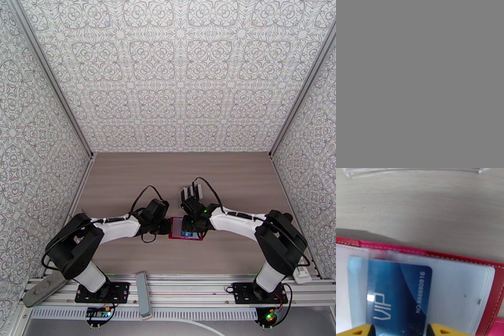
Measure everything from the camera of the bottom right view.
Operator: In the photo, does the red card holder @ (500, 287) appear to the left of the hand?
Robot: No
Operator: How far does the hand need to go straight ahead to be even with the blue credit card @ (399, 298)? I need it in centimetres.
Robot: 1.6 centimetres.
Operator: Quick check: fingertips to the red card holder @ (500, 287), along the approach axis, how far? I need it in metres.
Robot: About 0.009 metres.
